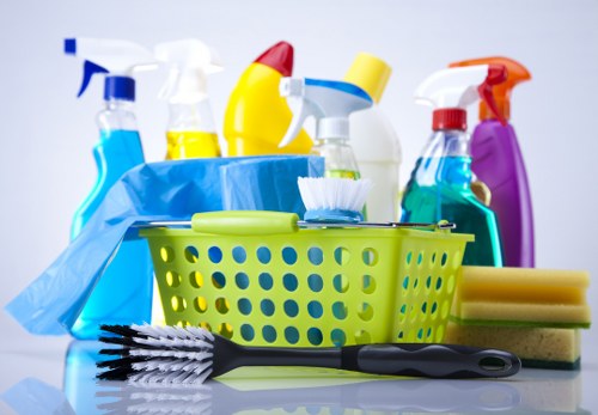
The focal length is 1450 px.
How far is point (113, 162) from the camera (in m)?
1.460
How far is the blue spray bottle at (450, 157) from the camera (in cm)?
143.8
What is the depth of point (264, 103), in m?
1.449
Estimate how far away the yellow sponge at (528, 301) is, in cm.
125.8
